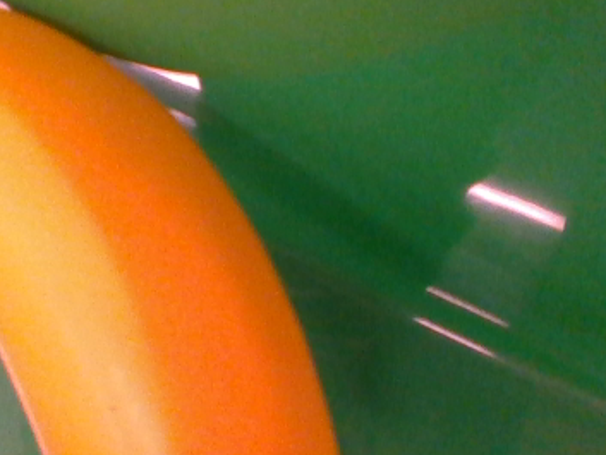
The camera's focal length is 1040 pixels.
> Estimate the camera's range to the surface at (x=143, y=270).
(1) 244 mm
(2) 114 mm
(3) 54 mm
(2) 114 mm
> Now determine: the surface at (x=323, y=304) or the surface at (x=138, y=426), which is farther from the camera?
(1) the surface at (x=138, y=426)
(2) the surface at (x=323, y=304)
(2) the surface at (x=323, y=304)
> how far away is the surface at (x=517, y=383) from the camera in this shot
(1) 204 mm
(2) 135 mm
(1) 204 mm
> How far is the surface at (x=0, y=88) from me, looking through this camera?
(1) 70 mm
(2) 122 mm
(2) 122 mm
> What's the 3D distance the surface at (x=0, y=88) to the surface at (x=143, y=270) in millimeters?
29 mm
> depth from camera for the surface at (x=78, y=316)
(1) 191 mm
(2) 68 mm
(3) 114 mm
(3) 114 mm
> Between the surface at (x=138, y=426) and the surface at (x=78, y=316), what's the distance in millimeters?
14 mm
